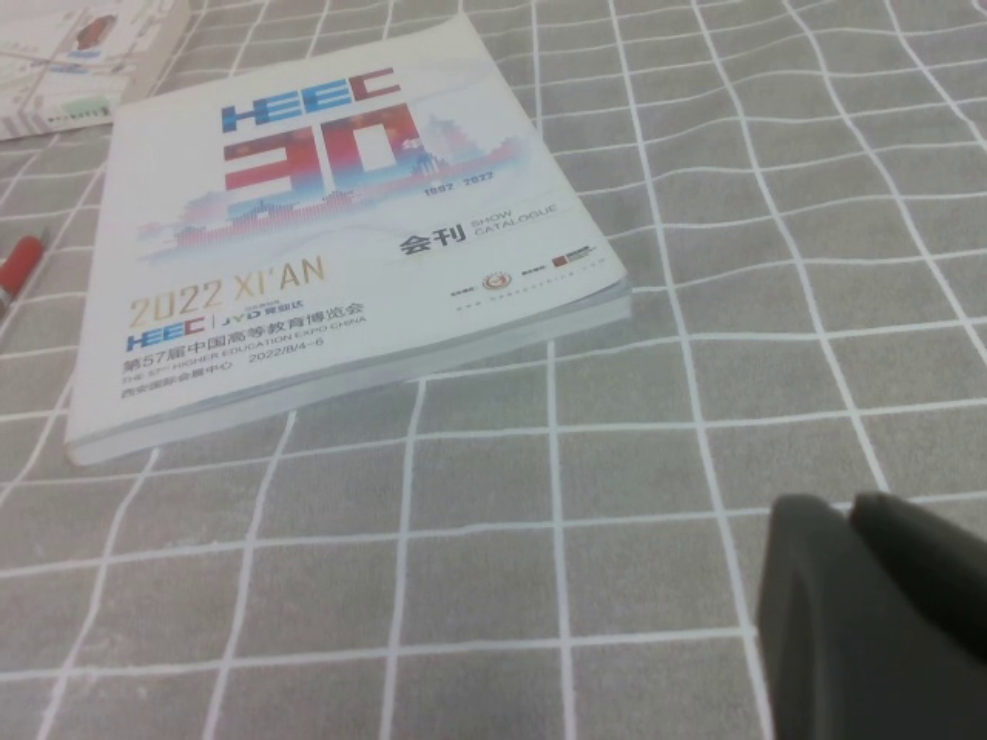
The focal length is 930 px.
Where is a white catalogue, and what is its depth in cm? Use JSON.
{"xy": [310, 216], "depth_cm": 39.2}
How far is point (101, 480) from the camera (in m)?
0.322
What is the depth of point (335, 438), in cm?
31.6
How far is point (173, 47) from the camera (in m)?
0.594
